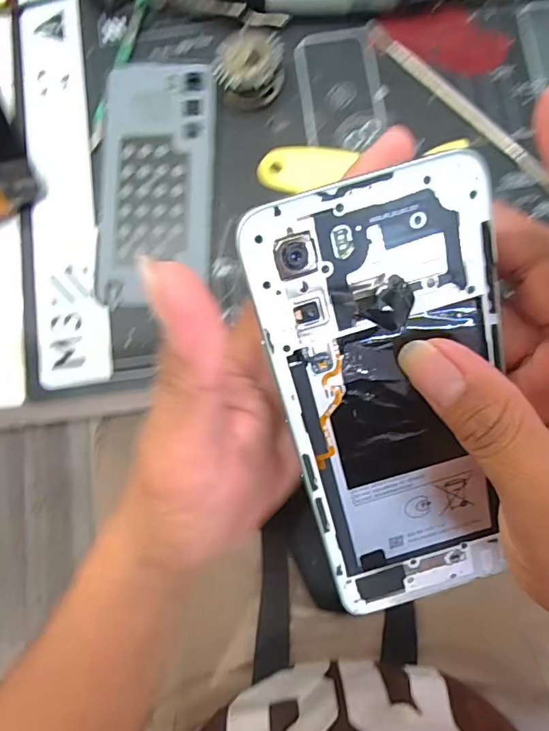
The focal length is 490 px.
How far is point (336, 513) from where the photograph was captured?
181mm

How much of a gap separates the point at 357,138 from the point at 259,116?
6.5 centimetres

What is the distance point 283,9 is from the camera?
30.4 centimetres

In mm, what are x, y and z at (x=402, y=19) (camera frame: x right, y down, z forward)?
(81, -219, 307)

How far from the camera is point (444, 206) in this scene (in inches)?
5.69

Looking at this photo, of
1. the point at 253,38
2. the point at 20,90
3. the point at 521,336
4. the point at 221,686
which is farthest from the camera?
the point at 221,686

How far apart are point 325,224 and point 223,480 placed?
86 millimetres

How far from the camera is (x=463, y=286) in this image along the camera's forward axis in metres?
0.153

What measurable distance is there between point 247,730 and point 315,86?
1.322 feet

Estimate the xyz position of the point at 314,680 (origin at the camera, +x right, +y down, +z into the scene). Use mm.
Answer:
(27, 216, 334)

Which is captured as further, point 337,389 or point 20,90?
point 20,90

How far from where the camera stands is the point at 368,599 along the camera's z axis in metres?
0.199

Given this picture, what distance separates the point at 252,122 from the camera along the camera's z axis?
1.025 ft

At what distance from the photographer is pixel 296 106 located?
1.027 feet

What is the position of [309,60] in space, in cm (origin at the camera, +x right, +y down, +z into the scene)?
(2.3, -19.8, 31.5)

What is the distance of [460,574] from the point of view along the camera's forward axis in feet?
0.653

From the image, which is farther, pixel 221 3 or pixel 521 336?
pixel 221 3

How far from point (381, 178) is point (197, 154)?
0.659 feet

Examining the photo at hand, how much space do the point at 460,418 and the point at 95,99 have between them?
0.309 m

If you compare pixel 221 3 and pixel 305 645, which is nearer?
pixel 221 3

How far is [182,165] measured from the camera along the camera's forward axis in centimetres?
30.5

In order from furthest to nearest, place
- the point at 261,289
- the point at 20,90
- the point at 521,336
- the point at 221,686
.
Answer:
the point at 221,686, the point at 20,90, the point at 521,336, the point at 261,289

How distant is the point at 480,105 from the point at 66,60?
27.1cm
